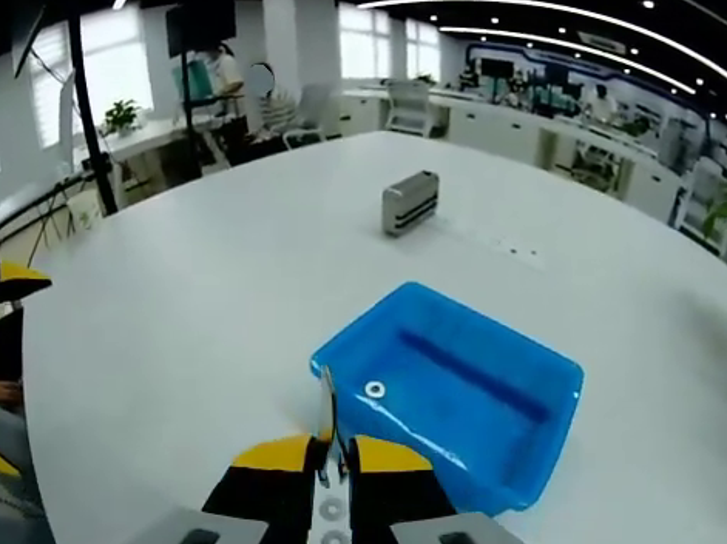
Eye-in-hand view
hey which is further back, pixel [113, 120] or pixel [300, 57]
Pixel [300, 57], by depth.
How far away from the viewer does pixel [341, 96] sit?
I'd say 3.14 meters.
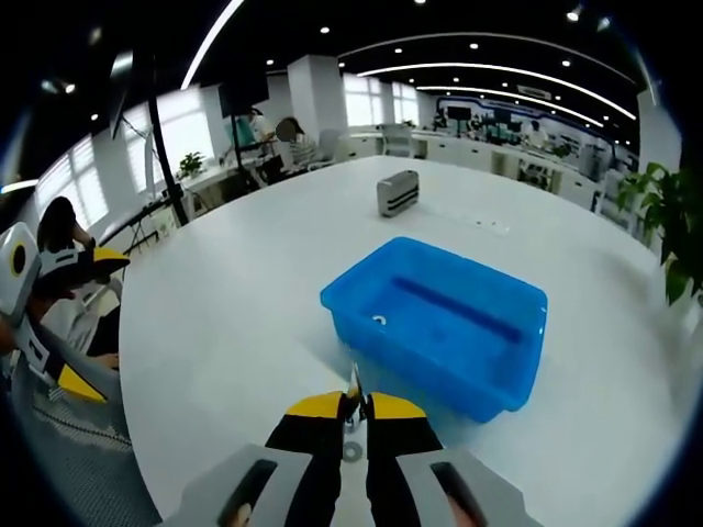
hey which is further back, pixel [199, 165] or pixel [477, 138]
Pixel [477, 138], by depth.
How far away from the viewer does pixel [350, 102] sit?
I'd say 4.33 meters.
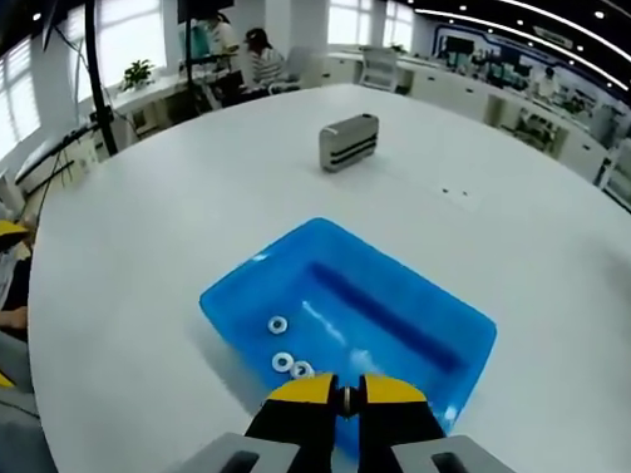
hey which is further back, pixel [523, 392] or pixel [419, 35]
Pixel [419, 35], by depth.
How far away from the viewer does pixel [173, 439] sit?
I'd say 0.13 meters.
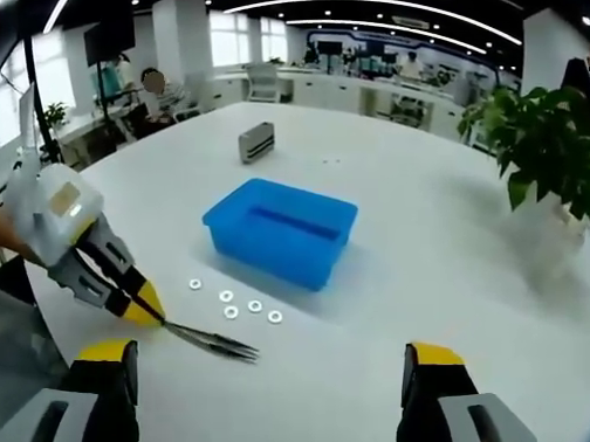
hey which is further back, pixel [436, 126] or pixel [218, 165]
Pixel [436, 126], by depth.
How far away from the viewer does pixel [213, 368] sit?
I'd say 0.19 meters.
